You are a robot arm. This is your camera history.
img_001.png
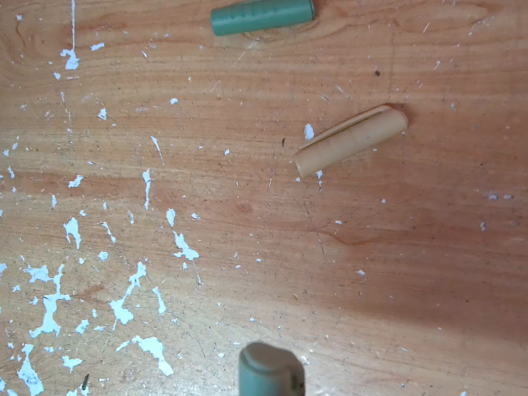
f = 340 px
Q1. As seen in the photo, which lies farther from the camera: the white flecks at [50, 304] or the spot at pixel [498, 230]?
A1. The white flecks at [50, 304]

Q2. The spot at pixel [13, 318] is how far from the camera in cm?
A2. 22.6 cm

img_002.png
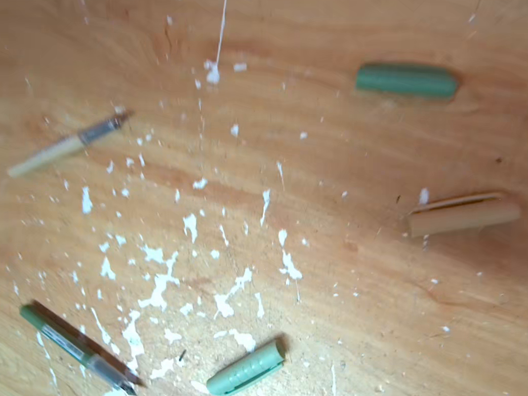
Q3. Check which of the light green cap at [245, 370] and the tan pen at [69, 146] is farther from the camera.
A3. The tan pen

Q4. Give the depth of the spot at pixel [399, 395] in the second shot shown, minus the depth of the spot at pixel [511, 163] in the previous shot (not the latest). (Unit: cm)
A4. 3.6 cm

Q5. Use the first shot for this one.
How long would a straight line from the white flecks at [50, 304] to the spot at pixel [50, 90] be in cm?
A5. 13.4 cm

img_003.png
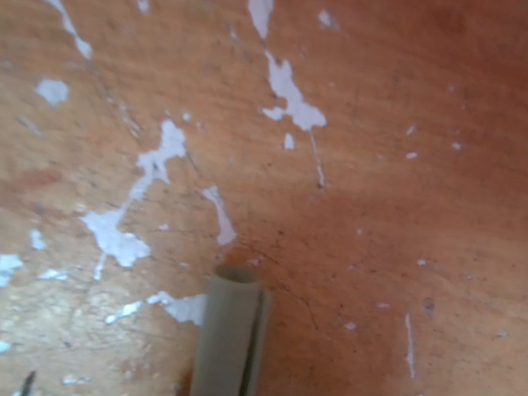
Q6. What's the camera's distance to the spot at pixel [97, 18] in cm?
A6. 8.2 cm

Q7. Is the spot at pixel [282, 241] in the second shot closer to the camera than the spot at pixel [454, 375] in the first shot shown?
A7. No

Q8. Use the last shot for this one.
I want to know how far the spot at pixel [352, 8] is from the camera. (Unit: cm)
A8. 8.5 cm

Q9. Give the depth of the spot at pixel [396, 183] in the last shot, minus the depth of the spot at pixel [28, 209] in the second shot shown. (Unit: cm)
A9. -20.8 cm

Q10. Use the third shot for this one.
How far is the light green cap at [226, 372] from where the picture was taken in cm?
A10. 8.4 cm

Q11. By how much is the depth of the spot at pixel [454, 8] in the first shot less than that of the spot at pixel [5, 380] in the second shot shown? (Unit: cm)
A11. 10.7 cm

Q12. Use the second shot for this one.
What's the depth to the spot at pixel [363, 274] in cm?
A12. 21.5 cm

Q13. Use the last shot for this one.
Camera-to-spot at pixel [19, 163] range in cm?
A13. 8.4 cm

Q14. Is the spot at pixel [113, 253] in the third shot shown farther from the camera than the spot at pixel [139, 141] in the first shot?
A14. No

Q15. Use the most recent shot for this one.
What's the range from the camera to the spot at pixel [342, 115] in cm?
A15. 8.8 cm

